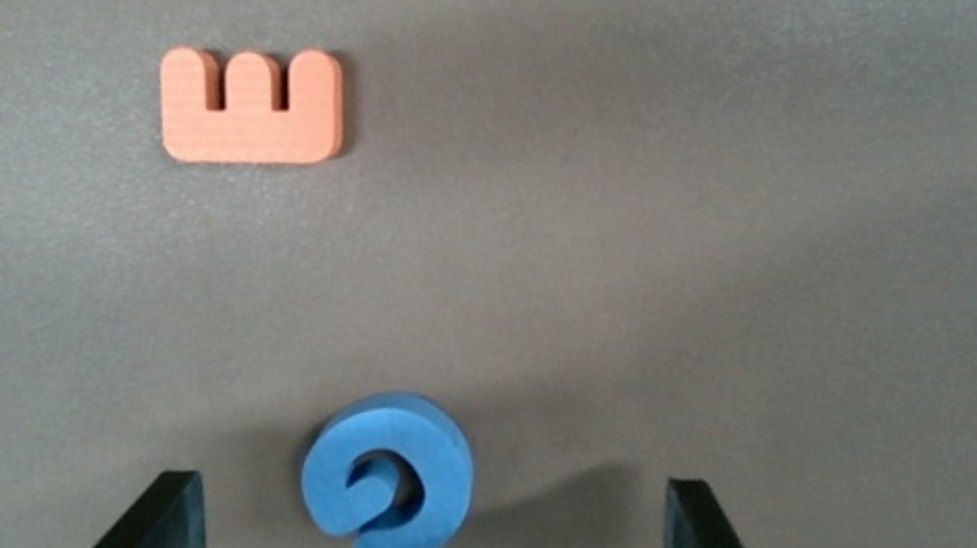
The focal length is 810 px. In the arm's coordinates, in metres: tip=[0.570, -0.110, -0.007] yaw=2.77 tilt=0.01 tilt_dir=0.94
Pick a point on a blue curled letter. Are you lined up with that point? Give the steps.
Blue curled letter: at (351, 474)
Going straight down, the gripper lands at: (434, 518)
Gap right in the picture: about -0.016 m
Gap up in the picture: about 0.012 m
Picture right, in the arm's axes = (cos(yaw), sin(yaw)) = (cos(2.77), sin(2.77)) = (-0.932, 0.363)
Picture up, in the arm's axes = (-sin(yaw), cos(yaw)) = (-0.363, -0.932)
Move = gap right * picture right + gap up * picture up = -0.016 * (-0.932, 0.363) + 0.012 * (-0.363, -0.932) = (0.011, -0.017) m
Target = tip + move = (0.570, -0.110) + (0.011, -0.017) = (0.581, -0.127) m
Distance to move = sqrt(0.011^2 + (-0.017)^2) = 0.02025 m
Lined up (within 0.02 m)? 0.02025 >= 0.02, so no
